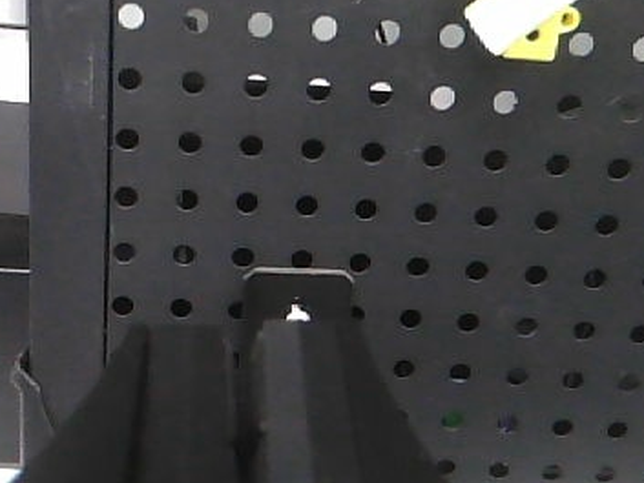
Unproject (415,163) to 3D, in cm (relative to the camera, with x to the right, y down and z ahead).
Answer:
(2.4, -2.0, 23.5)

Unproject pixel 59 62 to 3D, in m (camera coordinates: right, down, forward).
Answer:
(-0.064, -0.044, 0.213)

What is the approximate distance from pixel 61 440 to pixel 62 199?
0.505ft

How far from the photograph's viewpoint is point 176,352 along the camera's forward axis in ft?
0.329

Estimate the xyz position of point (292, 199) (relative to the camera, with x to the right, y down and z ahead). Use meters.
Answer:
(-0.008, -0.011, 0.236)

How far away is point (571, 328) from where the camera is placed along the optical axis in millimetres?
259

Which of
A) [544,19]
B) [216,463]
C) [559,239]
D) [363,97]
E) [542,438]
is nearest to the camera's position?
[216,463]

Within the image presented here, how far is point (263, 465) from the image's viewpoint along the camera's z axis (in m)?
0.083

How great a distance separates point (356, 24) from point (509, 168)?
5.6 centimetres

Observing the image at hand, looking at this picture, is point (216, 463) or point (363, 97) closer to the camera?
point (216, 463)

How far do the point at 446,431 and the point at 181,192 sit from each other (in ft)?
0.345

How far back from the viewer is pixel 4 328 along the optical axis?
0.277 m

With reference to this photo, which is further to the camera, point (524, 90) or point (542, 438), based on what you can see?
point (542, 438)

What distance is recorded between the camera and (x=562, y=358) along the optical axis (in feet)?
0.864

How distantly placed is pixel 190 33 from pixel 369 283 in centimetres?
8.4

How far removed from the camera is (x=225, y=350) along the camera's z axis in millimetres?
101

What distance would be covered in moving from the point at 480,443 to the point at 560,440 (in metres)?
0.023

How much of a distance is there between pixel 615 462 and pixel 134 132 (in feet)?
0.557

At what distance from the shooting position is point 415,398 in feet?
0.871

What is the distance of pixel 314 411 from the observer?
0.090 m

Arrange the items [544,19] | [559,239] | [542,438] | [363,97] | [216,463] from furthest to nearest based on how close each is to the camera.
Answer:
[542,438] → [559,239] → [363,97] → [544,19] → [216,463]

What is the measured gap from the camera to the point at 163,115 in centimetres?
22.2

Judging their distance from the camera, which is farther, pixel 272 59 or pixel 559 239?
pixel 559 239
